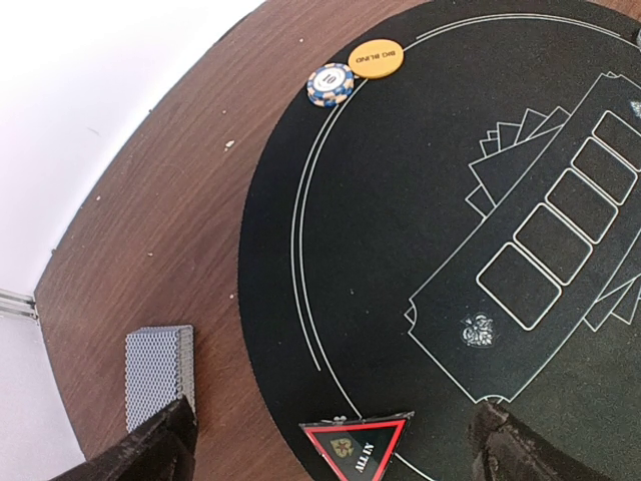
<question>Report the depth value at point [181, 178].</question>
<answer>Around 30.3cm.</answer>
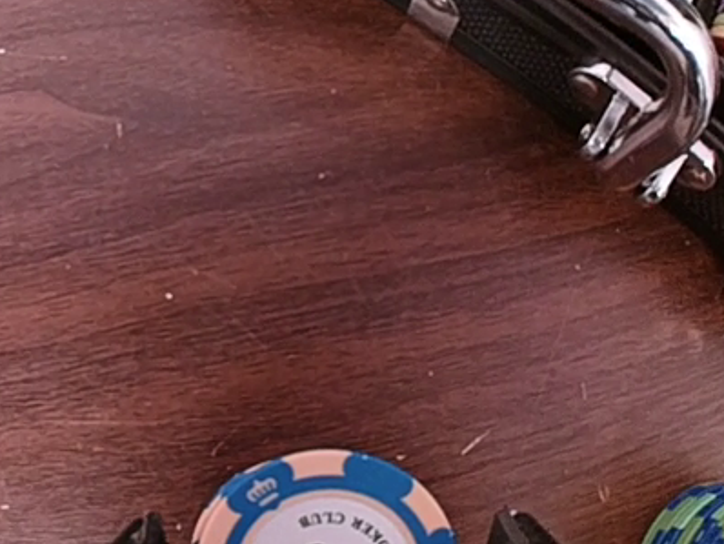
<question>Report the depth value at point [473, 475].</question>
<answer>Around 11.7cm.</answer>
